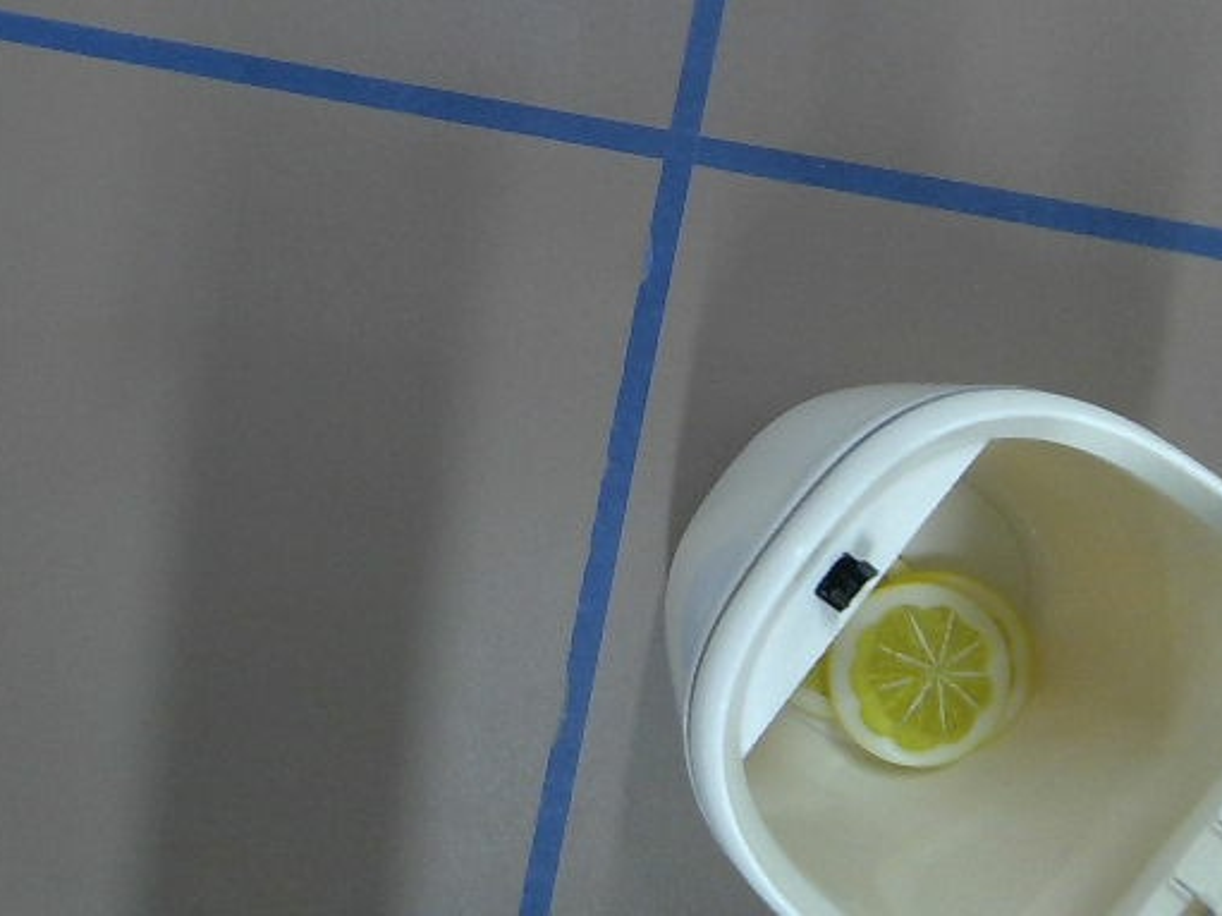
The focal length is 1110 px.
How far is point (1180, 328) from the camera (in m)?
0.365
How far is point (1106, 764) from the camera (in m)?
0.317
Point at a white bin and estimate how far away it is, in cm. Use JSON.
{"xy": [1132, 790], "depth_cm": 29.6}
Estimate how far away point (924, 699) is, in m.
0.353
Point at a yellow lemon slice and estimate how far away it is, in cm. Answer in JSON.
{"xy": [919, 670], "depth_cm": 35.3}
